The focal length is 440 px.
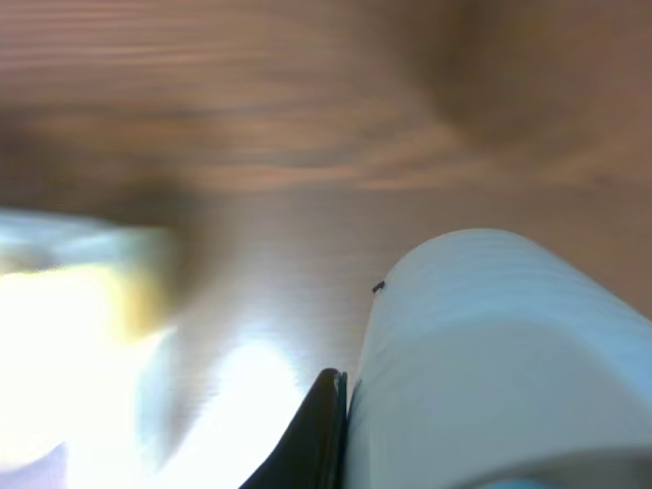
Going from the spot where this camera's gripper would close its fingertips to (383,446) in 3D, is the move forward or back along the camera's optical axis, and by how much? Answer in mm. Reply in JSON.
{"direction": "back", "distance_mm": 28}

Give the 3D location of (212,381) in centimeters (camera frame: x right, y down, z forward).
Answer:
(-7.1, 8.6, 28.2)

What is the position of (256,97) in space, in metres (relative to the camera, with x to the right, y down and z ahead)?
(-0.040, -0.085, 0.256)

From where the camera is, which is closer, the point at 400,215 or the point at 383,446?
the point at 383,446

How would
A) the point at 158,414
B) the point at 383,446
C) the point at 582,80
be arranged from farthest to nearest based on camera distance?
the point at 158,414 > the point at 582,80 > the point at 383,446

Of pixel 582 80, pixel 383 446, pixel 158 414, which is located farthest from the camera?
pixel 158 414

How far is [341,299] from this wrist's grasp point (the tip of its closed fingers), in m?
0.175

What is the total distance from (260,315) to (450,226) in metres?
0.128

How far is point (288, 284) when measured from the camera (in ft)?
0.888

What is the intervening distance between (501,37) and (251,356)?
24.0cm

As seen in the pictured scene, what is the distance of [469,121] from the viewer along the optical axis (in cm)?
25.1

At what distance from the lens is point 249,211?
26.6 cm

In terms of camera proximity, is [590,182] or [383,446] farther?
[590,182]

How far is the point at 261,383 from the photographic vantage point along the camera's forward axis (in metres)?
0.281

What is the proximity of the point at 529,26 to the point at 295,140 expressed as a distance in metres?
0.148

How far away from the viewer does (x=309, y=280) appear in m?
0.270

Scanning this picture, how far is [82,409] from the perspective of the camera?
11.36 inches

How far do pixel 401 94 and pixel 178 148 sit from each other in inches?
5.27

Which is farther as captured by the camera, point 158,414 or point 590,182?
point 158,414

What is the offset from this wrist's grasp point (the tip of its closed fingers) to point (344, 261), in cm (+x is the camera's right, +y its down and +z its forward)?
(0.7, -2.4, 17.2)

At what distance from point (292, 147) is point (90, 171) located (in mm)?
122

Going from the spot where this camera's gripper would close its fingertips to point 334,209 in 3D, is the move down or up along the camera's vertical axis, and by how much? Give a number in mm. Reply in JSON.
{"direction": "up", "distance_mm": 55}

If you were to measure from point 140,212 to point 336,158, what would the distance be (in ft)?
0.400

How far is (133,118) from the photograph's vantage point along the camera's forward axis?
26.2 cm

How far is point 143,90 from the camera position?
0.851ft

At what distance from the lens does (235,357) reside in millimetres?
279

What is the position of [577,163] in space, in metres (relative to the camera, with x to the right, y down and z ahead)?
(0.148, -0.048, 0.251)
